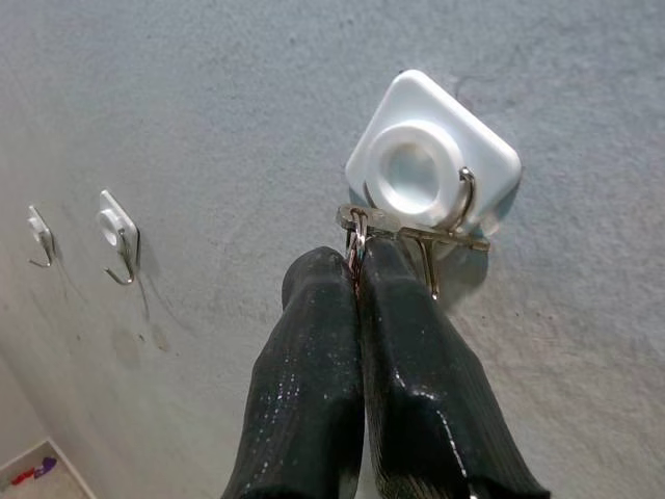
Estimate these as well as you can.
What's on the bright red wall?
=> The wall is grey, not red.
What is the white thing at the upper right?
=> It's a square wall mount with a metal hook.
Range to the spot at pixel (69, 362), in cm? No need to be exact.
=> 60
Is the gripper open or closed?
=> Closed, fingertips nearly touching.
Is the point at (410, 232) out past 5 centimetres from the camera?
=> yes
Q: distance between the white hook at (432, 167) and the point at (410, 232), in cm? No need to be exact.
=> 2
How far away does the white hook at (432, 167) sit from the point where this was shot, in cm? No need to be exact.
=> 11
